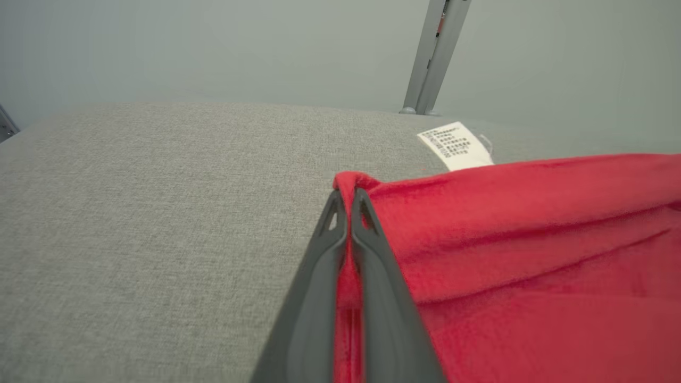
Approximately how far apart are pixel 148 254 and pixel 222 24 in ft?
1.51

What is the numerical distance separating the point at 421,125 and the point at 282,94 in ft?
1.19

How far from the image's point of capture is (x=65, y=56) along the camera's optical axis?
47.0cm

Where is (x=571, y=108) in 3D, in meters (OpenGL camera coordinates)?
(0.552, 0.175, -0.608)

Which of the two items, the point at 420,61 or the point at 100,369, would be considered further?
the point at 420,61

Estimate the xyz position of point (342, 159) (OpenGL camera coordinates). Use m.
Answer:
(0.000, 0.019, -0.226)

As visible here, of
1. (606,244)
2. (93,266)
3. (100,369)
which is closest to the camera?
(100,369)

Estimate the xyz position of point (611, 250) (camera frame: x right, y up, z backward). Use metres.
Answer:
(0.186, -0.048, -0.171)

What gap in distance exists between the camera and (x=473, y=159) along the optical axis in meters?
0.24

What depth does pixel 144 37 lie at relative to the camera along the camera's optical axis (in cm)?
46.0

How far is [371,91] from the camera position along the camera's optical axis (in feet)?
1.86

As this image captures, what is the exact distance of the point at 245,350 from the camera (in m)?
0.12

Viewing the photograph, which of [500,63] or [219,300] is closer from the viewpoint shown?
[219,300]

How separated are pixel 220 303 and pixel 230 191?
8.1 cm

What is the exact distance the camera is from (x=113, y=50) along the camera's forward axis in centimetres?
47.0

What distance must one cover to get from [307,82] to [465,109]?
0.37 metres

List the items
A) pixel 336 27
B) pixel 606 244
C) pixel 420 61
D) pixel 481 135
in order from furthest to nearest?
pixel 420 61 > pixel 336 27 > pixel 481 135 > pixel 606 244

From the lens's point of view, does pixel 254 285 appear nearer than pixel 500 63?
Yes

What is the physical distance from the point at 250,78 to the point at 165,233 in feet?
1.47

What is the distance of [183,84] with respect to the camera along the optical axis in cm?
52.2

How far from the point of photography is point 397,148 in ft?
0.81

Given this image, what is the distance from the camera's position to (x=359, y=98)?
1.881 feet

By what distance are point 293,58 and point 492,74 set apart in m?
0.42
